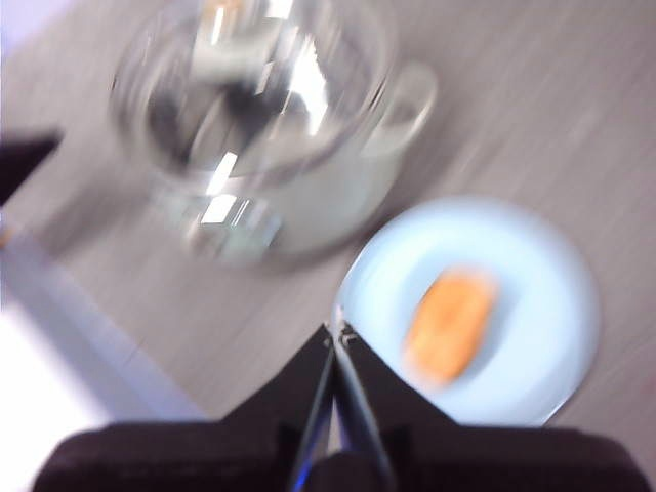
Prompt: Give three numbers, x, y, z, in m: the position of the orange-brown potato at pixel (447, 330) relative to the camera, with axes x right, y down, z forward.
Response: (0.083, 0.064, 0.344)

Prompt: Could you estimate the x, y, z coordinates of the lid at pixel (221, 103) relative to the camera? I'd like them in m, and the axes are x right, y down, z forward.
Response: (-0.118, -0.146, 0.479)

